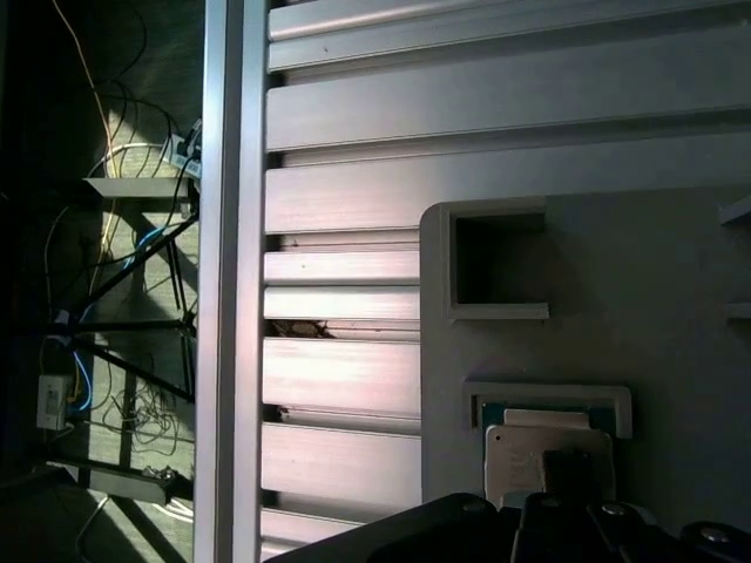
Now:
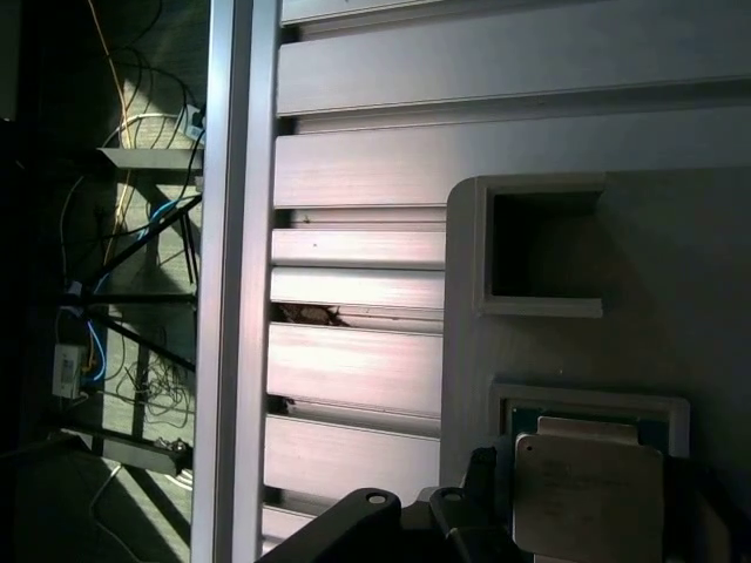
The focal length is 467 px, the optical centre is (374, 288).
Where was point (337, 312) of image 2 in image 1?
[325, 326]
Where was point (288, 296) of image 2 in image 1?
[280, 313]
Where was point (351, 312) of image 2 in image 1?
[337, 326]
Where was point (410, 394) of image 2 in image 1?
[392, 397]
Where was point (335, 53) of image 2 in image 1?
[316, 96]
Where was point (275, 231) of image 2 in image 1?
[267, 255]
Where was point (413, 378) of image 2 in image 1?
[395, 382]
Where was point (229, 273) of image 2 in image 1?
[225, 294]
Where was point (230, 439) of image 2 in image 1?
[228, 447]
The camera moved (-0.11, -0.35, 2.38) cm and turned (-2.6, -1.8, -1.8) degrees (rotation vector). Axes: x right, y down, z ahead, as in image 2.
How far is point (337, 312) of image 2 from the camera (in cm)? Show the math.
Match in image 1: (325, 326)
Lens distortion: small
Corrected for the turn = (325, 326) rotated by (2.6, 1.8, 1.8) degrees = (339, 303)
Parallax in y = 303 − 312 = -9 px, too small to triangulate
Depth by eye ≈ 21.5 cm
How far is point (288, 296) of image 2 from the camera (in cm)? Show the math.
Match in image 1: (280, 313)
Lens distortion: small
Corrected for the turn = (280, 313) rotated by (2.6, 1.8, 1.8) degrees = (295, 289)
Parallax in x = 295 − 288 = 7 px, too small to triangulate
Depth by eye ≈ 21.8 cm
